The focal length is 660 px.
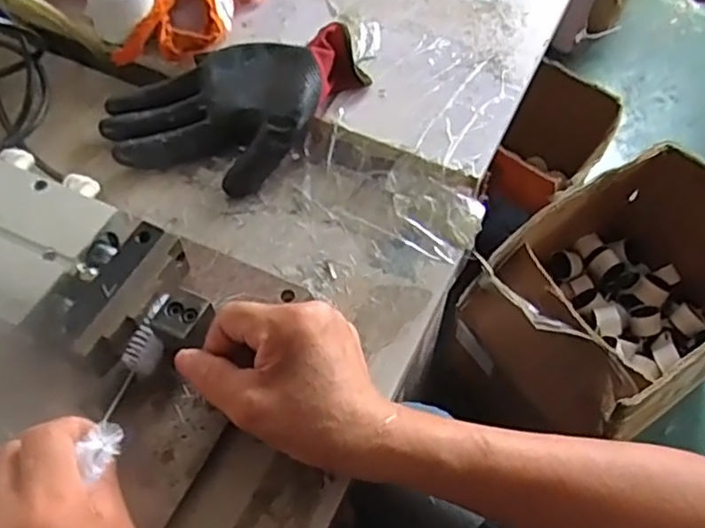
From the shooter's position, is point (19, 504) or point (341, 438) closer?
point (19, 504)

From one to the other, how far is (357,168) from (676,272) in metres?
0.897

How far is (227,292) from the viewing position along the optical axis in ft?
1.528

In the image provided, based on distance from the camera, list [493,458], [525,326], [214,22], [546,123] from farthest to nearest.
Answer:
[546,123] > [525,326] > [214,22] > [493,458]

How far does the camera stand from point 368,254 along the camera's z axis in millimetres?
494

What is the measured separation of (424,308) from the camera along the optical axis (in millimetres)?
469

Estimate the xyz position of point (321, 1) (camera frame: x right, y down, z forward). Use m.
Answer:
(-0.026, -0.241, 0.627)

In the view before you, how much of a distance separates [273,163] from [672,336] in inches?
33.70

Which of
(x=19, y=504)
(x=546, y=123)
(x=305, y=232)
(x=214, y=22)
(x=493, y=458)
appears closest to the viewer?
(x=19, y=504)

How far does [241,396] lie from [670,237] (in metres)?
1.043

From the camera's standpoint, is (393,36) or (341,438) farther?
(393,36)

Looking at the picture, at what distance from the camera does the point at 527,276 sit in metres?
0.934

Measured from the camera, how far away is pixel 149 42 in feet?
1.931

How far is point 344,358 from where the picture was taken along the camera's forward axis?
0.377 m

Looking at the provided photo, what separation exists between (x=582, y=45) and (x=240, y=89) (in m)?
1.431

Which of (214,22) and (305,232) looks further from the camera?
(214,22)

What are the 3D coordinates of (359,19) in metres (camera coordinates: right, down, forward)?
(0.008, -0.221, 0.611)

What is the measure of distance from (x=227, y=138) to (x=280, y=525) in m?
0.297

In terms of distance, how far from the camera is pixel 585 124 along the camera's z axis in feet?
4.199

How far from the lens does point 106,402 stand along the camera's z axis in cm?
40.1

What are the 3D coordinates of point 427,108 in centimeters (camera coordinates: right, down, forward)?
(6.4, -12.9, 55.2)

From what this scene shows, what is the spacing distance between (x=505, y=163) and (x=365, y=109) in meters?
0.646

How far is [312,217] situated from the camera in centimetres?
51.5
